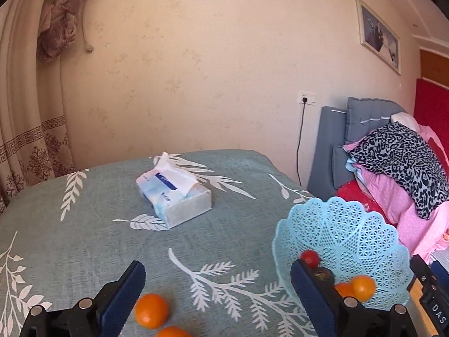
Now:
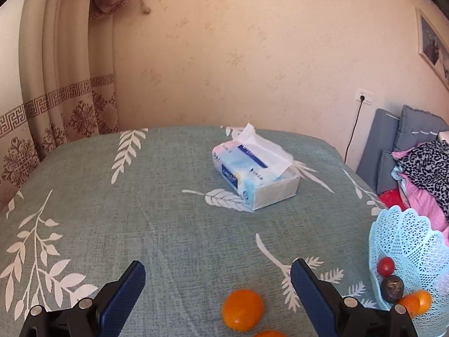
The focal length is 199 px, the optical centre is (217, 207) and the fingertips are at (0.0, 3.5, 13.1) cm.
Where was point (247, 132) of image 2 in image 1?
[164, 160]
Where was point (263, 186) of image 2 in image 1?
[170, 206]
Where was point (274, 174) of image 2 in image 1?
[181, 194]
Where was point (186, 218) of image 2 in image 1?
[114, 242]
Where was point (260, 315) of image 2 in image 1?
[167, 315]
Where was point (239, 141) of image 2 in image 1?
[158, 169]
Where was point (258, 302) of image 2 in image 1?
[163, 304]
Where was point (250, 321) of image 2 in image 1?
[153, 319]
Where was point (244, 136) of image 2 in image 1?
[162, 163]
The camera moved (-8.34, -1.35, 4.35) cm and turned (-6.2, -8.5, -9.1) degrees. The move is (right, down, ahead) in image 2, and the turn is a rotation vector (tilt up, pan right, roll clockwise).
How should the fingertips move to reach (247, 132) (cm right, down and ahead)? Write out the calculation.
Same point in image 1: (164, 160)
Lens distortion: too large to triangulate
Estimated depth ≈ 32.4 cm
Right of the camera ≈ 5.1 cm
Down from the camera ≈ -12.9 cm
From the fingertips = (right, down, depth) − fingertips = (5.1, -12.9, 32.4) − (0.0, 3.5, 13.1) = (5.1, -16.4, 19.3) cm
Between the fingers? no
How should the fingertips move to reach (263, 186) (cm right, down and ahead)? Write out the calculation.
Same point in image 1: (170, 206)
Lens distortion: small
Without the rotation = (170, 206) rotated by (6.2, 8.5, 9.1) degrees = (202, 180)
Shift in x = 202 − 263 = -61 px
Pixels from centre = 202 − 217 = -15 px
Depth = (focal length × move right − pixels from centre × move ahead) ÷ shift = (199 × (-8.34) − (-15) × 4.35) ÷ (-61) = (-1659.66 − (-65.25)) ÷ (-61) = -1594.41 ÷ (-61) = 26.1 cm
Right of the camera ≈ 6.1 cm
Down from the camera ≈ -2.9 cm
From the fingertips = (right, down, depth) − fingertips = (6.1, -2.9, 26.1) − (0.0, 3.5, 13.1) = (6.1, -6.4, 13.0) cm
Between the fingers? no
